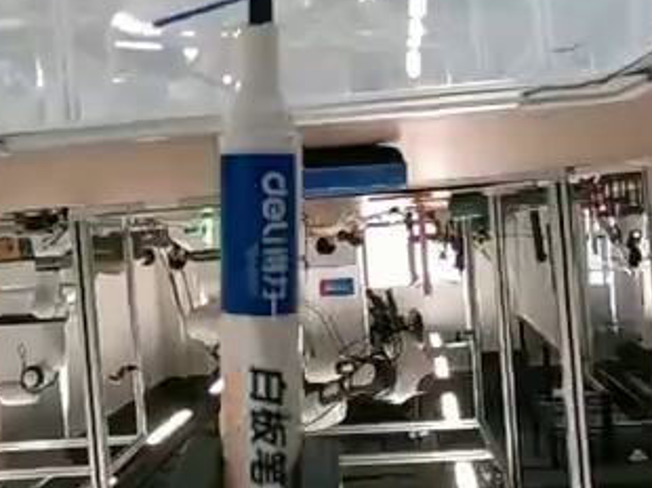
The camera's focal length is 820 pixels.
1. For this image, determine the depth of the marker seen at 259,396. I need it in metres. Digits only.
0.14
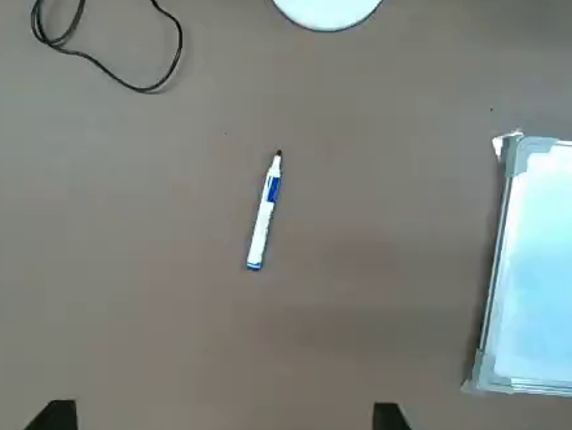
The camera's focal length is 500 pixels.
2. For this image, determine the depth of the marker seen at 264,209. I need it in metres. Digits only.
0.56
